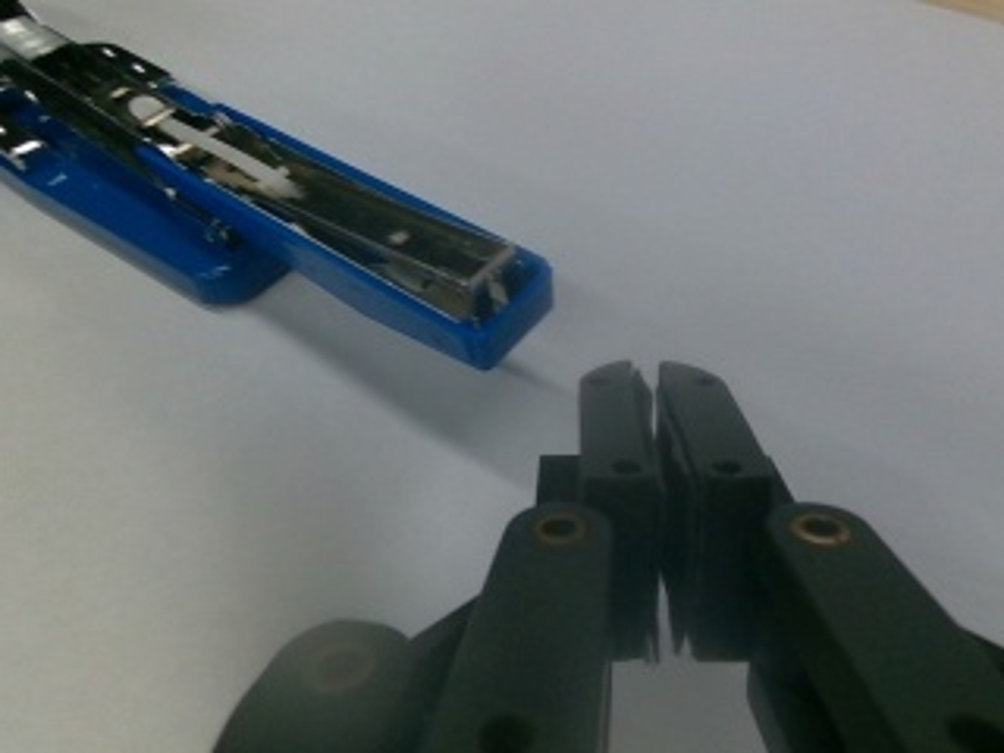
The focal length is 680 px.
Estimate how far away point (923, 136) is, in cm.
21.7
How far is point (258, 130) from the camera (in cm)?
17.2
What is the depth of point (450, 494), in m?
0.144
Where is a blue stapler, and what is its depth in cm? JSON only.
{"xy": [224, 202], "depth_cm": 15.6}
